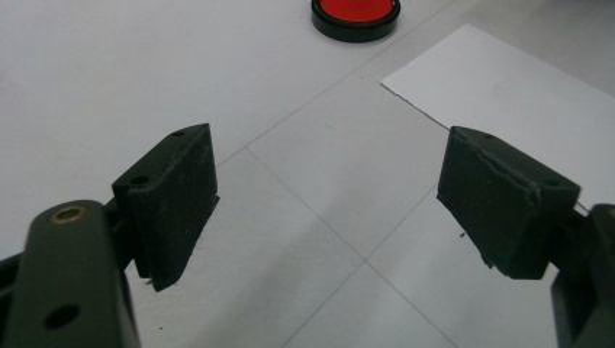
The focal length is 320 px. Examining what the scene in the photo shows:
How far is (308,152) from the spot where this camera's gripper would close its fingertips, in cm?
7.5

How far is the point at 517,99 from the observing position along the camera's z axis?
0.205 m

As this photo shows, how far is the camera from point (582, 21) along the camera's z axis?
251mm

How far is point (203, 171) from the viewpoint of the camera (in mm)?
99

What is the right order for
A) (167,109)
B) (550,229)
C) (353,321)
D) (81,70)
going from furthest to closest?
(81,70) → (167,109) → (353,321) → (550,229)

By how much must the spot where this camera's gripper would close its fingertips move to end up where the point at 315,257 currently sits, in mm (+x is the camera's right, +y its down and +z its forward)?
(-1, 44, 42)

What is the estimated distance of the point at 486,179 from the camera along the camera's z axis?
0.083 meters

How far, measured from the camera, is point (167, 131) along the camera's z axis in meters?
0.191

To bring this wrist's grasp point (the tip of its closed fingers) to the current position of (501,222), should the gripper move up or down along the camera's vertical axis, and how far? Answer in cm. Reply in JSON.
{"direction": "down", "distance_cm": 1.7}

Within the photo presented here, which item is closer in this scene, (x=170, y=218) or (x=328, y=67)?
(x=170, y=218)

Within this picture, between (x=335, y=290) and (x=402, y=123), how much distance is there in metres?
0.108

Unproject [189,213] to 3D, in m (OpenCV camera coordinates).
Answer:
(-0.033, 0.011, 0.088)

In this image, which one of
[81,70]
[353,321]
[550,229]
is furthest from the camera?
[81,70]

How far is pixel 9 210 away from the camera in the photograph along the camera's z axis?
16.2 centimetres

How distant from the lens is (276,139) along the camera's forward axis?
0.187 m

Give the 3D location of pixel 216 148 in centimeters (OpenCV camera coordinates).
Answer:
(-5.3, -1.5, 18.4)

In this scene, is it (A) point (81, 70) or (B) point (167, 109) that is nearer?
(B) point (167, 109)

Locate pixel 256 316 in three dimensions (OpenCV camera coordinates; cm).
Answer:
(-2.2, 6.2, 13.6)

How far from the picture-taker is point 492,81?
0.213 meters

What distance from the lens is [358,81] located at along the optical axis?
0.700 ft

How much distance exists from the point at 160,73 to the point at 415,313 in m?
0.215

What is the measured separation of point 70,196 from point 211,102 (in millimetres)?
94

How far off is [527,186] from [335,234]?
96 millimetres

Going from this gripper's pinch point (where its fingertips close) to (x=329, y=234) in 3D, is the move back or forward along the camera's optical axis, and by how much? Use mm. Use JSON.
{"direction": "forward", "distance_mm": 48}

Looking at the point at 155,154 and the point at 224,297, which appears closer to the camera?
the point at 155,154

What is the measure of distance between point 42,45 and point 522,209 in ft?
1.029

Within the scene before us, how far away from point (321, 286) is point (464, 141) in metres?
0.088
